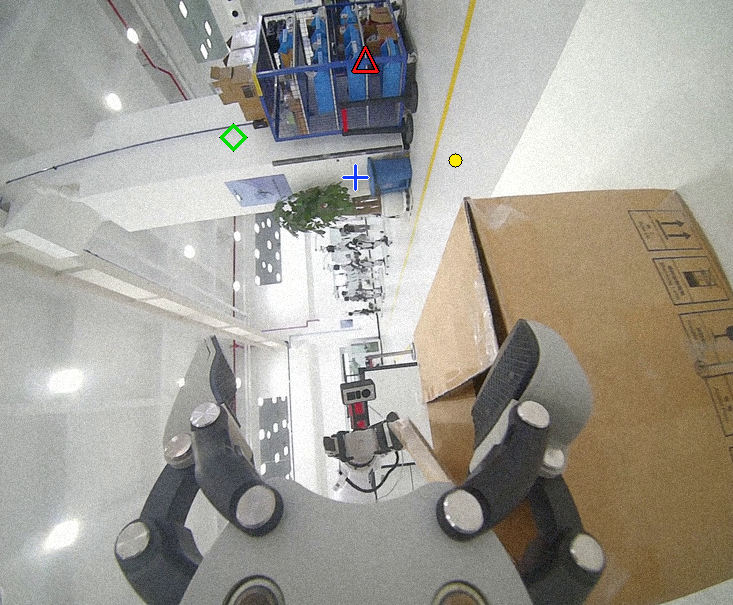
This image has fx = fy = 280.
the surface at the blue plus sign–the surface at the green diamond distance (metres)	1.6
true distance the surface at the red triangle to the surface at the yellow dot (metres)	1.7
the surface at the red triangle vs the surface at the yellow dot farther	surface at the red triangle
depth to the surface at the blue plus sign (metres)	3.7
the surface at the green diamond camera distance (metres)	3.4
